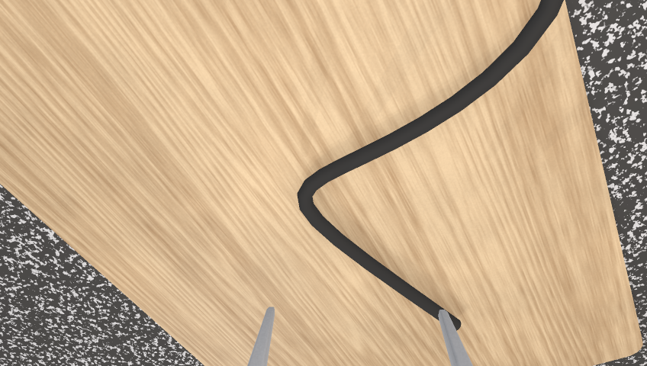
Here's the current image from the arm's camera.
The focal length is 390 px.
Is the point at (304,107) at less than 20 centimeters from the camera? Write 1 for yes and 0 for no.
1
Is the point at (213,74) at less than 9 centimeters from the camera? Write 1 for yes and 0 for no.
0
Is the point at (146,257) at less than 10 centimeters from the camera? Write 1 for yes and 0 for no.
0
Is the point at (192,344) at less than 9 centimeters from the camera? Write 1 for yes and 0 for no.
0
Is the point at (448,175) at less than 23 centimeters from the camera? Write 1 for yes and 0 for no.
1
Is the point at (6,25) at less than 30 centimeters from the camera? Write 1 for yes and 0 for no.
1
